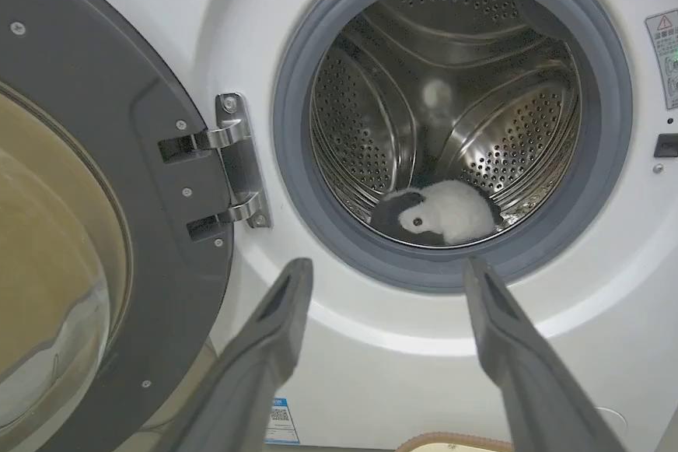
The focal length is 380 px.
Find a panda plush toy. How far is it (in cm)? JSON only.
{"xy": [442, 226], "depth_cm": 50.0}
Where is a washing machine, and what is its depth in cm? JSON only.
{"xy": [169, 126], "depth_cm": 30.9}
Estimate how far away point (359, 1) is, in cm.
31.4
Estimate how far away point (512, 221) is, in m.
0.47
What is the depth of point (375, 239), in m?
0.50
